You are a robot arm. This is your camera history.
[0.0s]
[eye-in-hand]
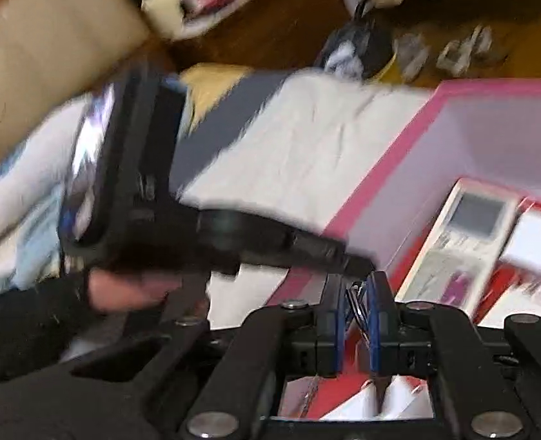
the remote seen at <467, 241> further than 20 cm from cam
Yes.
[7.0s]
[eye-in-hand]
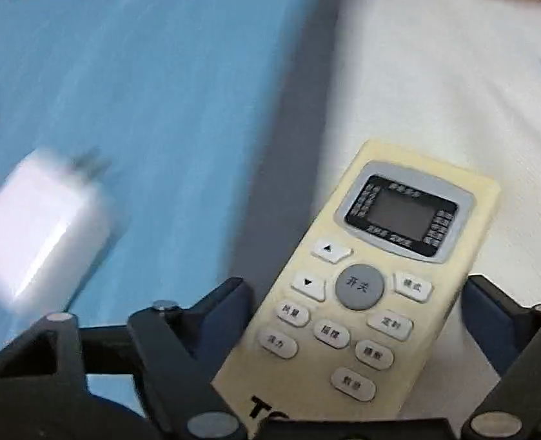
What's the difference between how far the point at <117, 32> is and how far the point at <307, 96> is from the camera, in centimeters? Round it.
5 cm.
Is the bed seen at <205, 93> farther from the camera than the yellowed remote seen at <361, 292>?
Yes.
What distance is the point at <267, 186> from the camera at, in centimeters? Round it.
19 cm.
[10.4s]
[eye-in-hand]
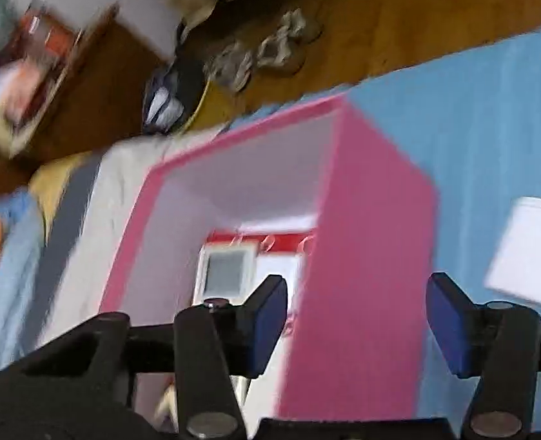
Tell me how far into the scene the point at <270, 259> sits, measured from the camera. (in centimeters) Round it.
36 cm.
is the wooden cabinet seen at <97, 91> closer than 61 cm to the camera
No.
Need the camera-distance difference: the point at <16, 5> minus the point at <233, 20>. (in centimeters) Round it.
-56 cm.
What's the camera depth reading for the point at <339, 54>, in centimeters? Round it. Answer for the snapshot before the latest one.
22 cm.
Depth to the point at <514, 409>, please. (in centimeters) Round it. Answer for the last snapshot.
6 cm.
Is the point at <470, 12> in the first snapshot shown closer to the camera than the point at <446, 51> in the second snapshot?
No.
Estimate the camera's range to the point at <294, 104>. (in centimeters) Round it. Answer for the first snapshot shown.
71 cm.
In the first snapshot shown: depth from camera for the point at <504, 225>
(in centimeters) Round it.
31 cm.
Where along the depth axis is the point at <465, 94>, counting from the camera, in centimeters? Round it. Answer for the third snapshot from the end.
34 cm.
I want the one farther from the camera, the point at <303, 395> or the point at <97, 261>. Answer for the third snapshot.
The point at <97, 261>.
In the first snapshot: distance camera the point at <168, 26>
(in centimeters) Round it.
115 cm.
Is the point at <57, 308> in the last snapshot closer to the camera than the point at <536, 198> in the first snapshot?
No.
